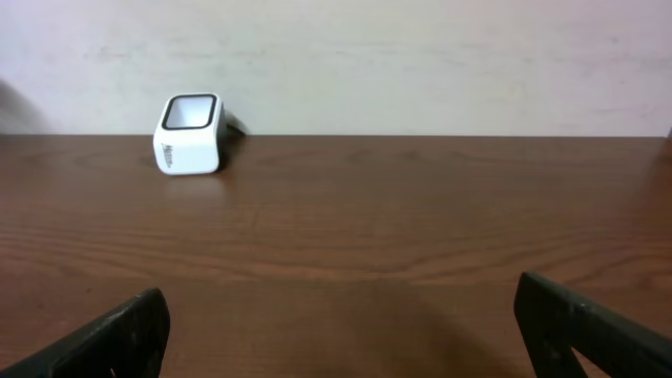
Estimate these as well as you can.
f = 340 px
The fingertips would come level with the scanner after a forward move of 15 inches.
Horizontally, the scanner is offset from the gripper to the left.
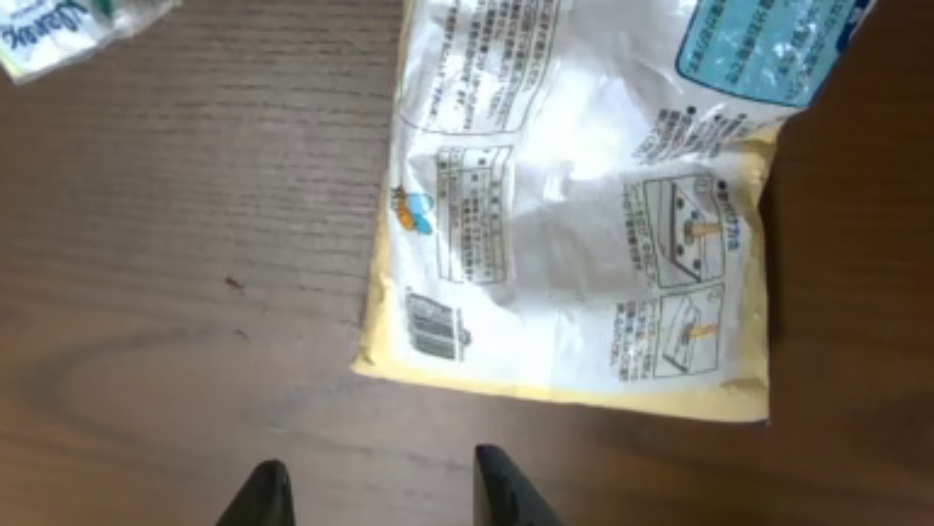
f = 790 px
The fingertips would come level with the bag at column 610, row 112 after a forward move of 5 inches.
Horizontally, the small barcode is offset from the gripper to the right.
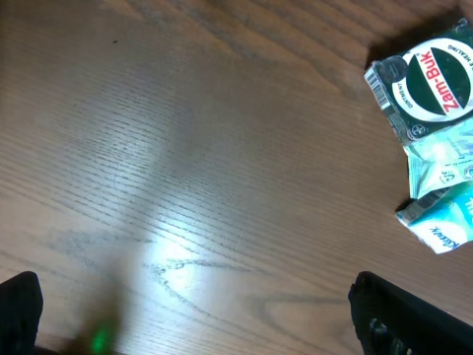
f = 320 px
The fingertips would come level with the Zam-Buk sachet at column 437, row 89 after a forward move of 6 inches.
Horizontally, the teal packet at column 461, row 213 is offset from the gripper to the right.
